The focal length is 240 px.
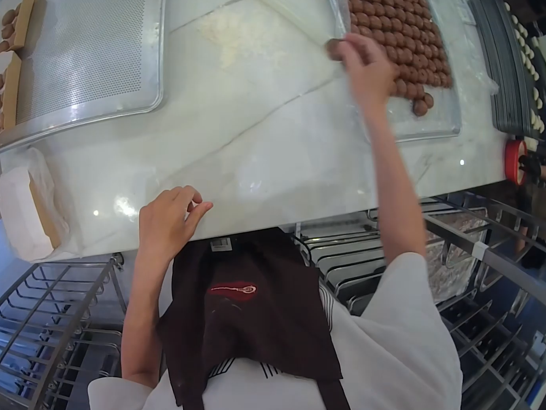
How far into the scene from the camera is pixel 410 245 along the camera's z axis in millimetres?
328

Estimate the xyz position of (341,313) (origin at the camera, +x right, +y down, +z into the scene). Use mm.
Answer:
(90, 135, 278)

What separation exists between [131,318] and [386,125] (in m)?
0.482

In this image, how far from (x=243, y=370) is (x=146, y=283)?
185 mm

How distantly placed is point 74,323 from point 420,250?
1.153 m

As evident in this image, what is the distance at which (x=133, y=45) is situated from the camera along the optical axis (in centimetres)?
30.0

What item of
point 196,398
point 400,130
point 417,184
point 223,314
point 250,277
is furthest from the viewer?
point 417,184

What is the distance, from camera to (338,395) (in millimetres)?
170

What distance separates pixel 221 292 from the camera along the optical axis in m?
0.341

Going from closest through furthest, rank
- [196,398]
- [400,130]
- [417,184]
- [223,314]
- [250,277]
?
[196,398] < [223,314] < [250,277] < [400,130] < [417,184]

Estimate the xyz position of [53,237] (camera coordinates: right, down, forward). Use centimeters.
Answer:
(-41.4, 5.8, 31.9)

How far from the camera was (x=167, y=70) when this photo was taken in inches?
14.64

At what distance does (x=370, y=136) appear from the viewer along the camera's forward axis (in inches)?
13.23

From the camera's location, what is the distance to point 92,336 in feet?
4.243

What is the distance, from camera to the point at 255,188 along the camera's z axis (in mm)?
469

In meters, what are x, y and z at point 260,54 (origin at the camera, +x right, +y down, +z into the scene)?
(-0.017, -0.288, 0.402)

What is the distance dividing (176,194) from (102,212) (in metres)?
0.212

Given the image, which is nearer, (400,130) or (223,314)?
(223,314)

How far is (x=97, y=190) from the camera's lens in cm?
39.1

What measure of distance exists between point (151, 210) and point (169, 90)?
0.228m

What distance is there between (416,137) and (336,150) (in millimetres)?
229
